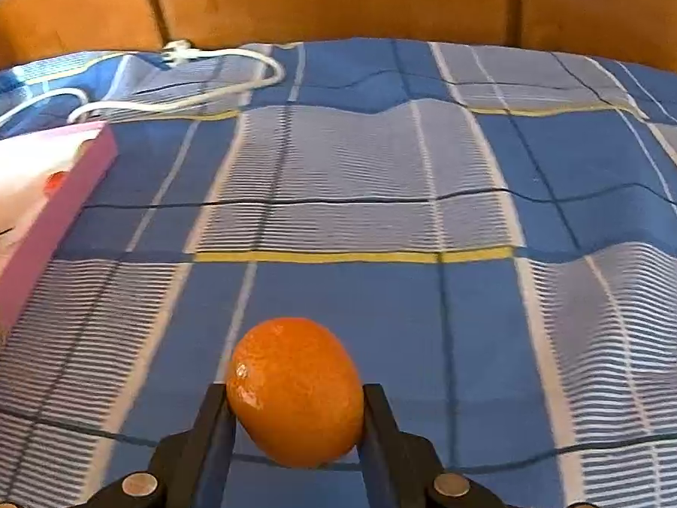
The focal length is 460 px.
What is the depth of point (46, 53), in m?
0.485
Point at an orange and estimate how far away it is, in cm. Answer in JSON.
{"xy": [295, 402], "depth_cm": 9.9}
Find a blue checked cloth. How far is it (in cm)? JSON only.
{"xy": [529, 228], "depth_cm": 21.9}
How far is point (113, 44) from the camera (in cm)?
47.7
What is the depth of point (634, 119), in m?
0.277
